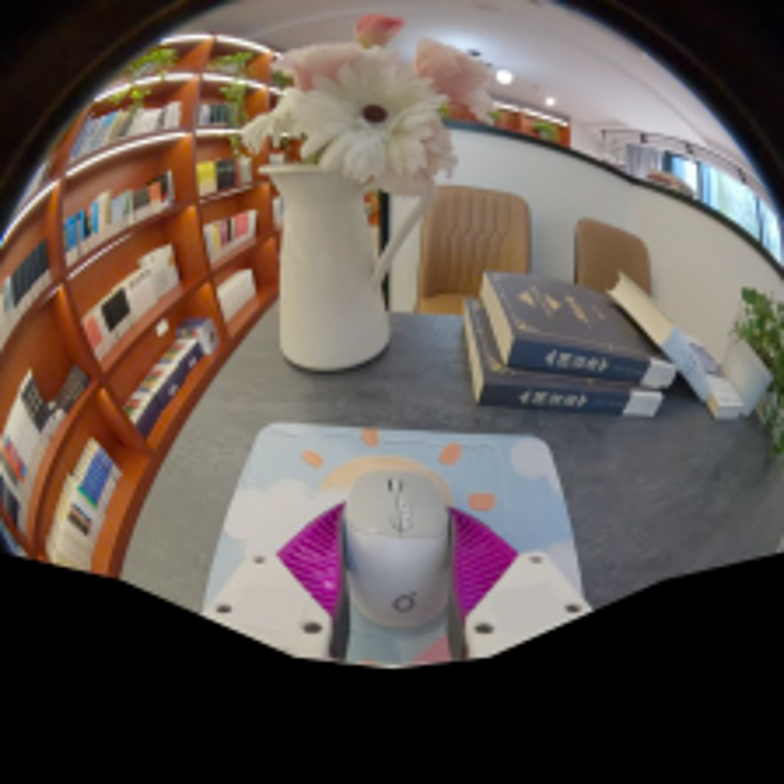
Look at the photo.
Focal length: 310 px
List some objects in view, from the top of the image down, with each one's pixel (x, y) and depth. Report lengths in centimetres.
brown leather chair: [467, 232]; 98.2 cm
brown leather chair: [603, 253]; 73.2 cm
white pitcher vase: [334, 316]; 28.5 cm
dark blue hardcover book: [540, 323]; 26.9 cm
dark blue hardcover book: [495, 383]; 26.3 cm
light blue mouse pad: [292, 474]; 22.4 cm

